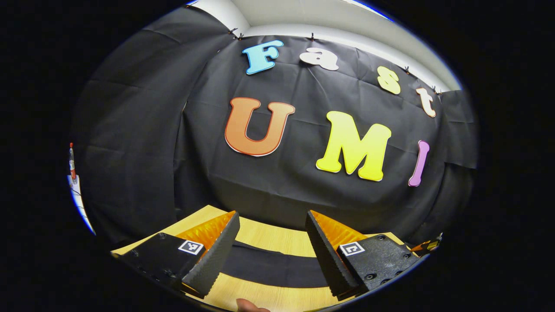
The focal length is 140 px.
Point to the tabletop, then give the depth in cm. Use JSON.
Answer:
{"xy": [265, 234], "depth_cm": 47.5}

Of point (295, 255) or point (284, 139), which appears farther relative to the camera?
point (284, 139)

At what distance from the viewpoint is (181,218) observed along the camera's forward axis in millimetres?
632

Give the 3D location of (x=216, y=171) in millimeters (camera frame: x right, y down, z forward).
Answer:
(-287, 75, 618)

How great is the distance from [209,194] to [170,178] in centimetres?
26.0

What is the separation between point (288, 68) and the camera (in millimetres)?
611

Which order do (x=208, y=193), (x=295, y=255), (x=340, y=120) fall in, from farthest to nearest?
1. (x=208, y=193)
2. (x=340, y=120)
3. (x=295, y=255)

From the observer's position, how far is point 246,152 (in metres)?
0.608

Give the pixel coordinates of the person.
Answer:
[249,305]

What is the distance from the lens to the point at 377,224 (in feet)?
1.685

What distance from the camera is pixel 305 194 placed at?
54.7cm

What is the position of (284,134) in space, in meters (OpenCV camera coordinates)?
(0.034, -0.113, 0.589)

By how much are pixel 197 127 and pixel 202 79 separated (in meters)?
0.357

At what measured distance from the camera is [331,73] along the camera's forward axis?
0.558m

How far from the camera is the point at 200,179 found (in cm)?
65.5

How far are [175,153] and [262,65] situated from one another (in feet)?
2.494

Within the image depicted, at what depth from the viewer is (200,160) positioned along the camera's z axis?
635 mm

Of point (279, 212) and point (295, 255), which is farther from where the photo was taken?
point (279, 212)

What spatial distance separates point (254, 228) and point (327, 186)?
36.5cm

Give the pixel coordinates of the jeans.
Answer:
[273,268]
